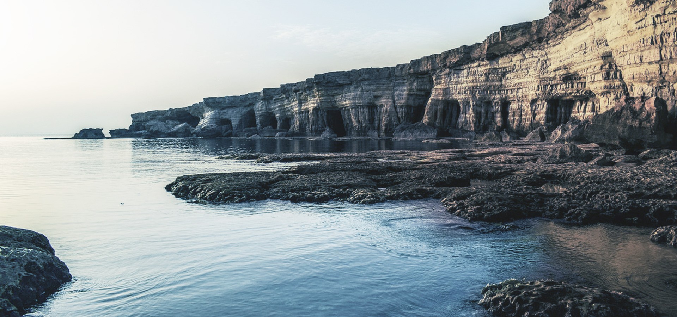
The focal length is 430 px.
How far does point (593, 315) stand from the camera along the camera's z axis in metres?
5.53

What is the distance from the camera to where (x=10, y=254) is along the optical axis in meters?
7.20

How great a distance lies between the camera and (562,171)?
18.1 metres

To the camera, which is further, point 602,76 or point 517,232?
point 602,76

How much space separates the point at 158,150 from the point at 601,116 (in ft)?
168

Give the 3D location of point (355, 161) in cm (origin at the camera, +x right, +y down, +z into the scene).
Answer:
(113, 20, 2870)

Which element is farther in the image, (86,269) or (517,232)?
(517,232)

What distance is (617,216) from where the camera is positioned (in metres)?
11.1

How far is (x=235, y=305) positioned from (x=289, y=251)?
2.97 m

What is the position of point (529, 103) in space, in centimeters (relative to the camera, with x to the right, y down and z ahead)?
(2367, -683, 5272)

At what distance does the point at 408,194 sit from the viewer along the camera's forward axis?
52.3 feet

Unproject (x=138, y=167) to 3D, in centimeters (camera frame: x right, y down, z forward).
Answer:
(-1548, 69, 3291)

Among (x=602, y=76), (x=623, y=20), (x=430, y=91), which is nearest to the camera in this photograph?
(x=623, y=20)

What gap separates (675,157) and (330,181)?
1503cm

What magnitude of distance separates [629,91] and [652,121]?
14191 millimetres

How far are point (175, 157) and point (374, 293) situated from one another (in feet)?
131

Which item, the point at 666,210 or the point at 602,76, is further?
the point at 602,76

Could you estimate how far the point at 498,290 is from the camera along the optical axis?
656 cm

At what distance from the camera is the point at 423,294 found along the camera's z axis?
6.92 meters

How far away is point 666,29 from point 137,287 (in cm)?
3328

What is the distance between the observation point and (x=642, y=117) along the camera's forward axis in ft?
74.2

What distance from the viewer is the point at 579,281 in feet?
23.3

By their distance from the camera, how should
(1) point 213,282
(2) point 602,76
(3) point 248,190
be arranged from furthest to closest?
(2) point 602,76 → (3) point 248,190 → (1) point 213,282
